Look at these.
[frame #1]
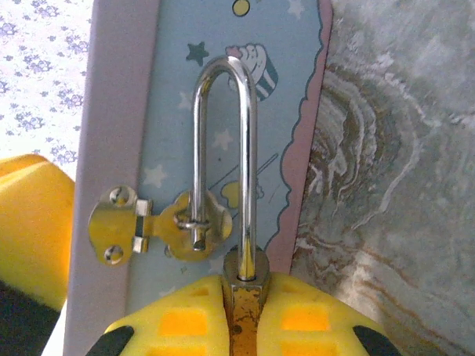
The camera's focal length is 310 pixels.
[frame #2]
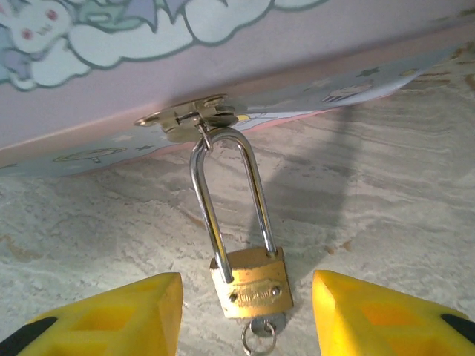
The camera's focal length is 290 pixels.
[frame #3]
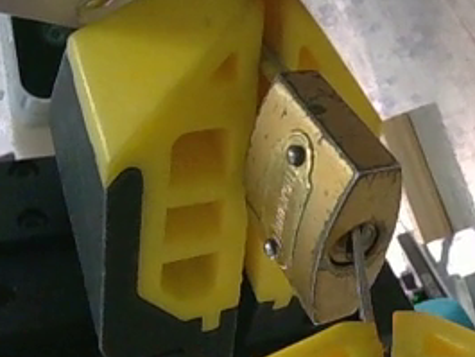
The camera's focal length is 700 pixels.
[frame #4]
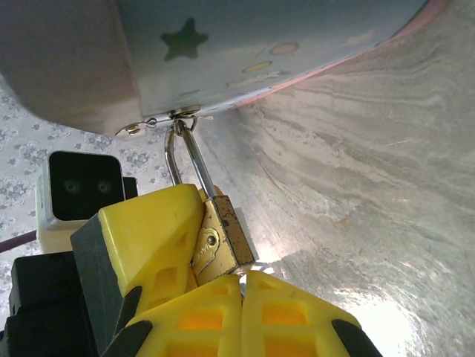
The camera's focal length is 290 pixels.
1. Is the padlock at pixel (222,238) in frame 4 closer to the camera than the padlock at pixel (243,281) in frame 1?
No.
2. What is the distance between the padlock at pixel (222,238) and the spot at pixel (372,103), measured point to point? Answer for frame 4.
61 millimeters.
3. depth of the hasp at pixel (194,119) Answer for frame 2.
79 millimeters.
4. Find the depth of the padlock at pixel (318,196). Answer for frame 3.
100 millimeters.
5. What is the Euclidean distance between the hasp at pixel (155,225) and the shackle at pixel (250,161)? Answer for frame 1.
34 millimeters.
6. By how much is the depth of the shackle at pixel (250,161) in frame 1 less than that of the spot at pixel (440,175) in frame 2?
51 millimeters.
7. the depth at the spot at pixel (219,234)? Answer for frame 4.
98 millimeters.
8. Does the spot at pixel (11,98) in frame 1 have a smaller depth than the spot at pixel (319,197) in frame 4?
No.
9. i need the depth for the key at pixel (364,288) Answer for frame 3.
102 millimeters.
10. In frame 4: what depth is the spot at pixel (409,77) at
66 millimeters.
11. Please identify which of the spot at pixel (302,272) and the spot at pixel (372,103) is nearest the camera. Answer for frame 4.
The spot at pixel (372,103).
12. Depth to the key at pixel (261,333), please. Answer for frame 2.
131 millimeters.
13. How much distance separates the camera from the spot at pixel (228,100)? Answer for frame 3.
117 millimeters.
